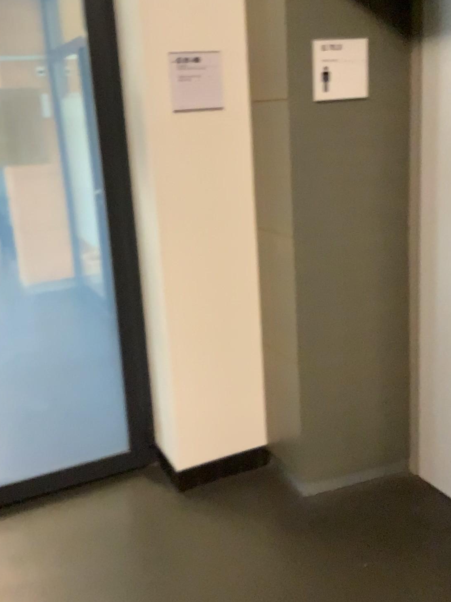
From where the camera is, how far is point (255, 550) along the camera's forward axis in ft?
8.13

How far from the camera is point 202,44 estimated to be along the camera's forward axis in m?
2.47

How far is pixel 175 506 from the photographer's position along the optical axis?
2.77 metres

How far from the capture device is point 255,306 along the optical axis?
2.84 metres

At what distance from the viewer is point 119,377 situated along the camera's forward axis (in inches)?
115

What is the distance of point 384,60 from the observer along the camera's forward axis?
2408 millimetres

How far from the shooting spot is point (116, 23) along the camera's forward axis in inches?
101

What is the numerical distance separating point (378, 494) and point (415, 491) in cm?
16

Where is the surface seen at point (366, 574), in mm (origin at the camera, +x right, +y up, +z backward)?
(477, -927, -2320)

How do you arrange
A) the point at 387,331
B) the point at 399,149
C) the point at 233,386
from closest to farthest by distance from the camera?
the point at 399,149, the point at 387,331, the point at 233,386

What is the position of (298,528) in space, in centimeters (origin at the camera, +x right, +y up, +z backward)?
(28, -86, -259)

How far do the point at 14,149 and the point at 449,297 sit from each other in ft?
5.79

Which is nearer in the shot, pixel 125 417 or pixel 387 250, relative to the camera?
pixel 387 250

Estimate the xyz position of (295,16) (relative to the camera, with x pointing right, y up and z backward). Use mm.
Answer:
(246, 998, -2271)

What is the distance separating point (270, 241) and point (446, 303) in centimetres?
73

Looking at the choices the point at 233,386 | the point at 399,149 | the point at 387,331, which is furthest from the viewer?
the point at 233,386

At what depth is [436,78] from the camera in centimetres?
235

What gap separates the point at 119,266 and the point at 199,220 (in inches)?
17.5

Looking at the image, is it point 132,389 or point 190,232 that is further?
point 132,389

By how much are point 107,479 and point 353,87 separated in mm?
1950

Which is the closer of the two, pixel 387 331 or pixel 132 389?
pixel 387 331

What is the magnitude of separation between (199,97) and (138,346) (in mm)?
1105

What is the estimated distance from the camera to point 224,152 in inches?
103
